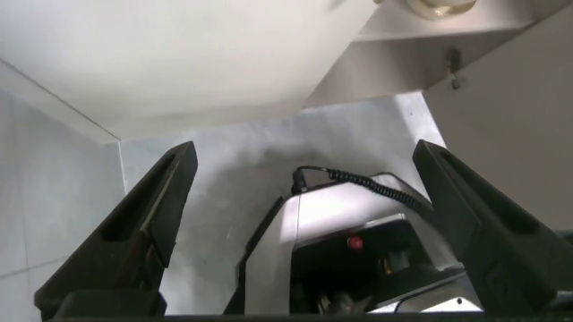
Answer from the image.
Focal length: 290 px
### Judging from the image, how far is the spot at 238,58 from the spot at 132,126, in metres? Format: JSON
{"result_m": 0.245}

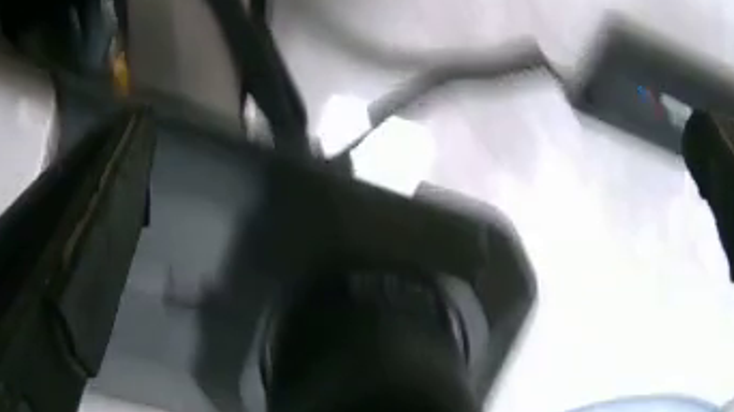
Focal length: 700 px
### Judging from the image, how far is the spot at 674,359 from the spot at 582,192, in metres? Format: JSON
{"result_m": 0.279}

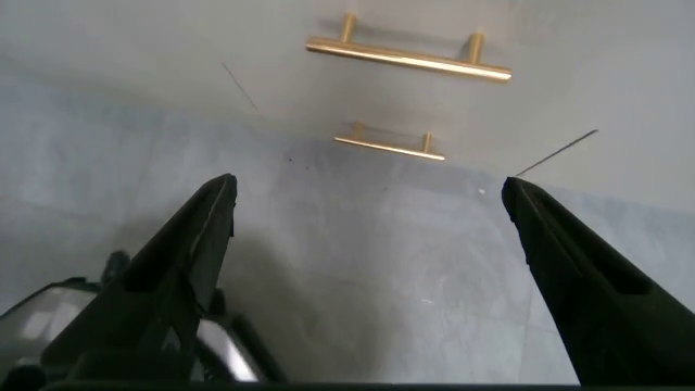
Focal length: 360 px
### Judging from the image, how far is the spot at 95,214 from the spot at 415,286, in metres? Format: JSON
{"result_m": 0.644}

